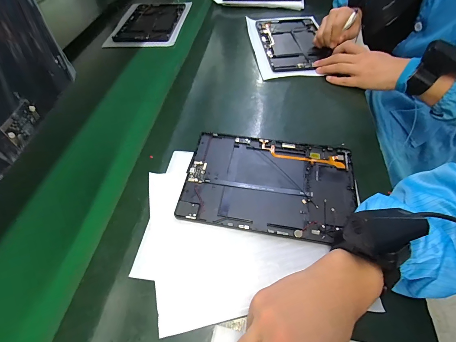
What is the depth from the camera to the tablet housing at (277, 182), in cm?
35.3
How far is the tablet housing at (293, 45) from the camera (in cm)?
61.6
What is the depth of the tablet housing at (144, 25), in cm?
73.7
